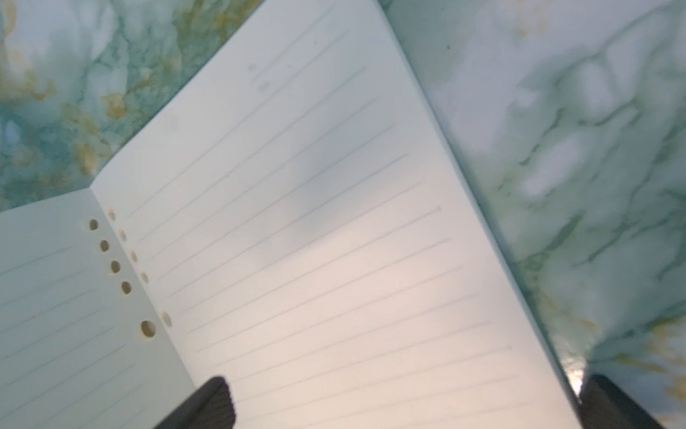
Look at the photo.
The surface at (648,117) lies at a distance from the surface at (78,143) of about two hundred six millimetres.
The 3D distance between the surface at (479,53) and the surface at (577,409) comes to ninety-three millimetres.
From the viewpoint of this photo, the surface at (78,143) is one hundred seventy-two millimetres away.
Of the surface at (50,70) and the surface at (479,53), the one nearer the lens is the surface at (479,53).
The surface at (619,139) is at a depth of seventy-five millimetres.
Relative to the surface at (648,117), the surface at (577,409) is further back by twenty-five millimetres.
The camera is separated from the surface at (110,154) by one hundred sixty-three millimetres.
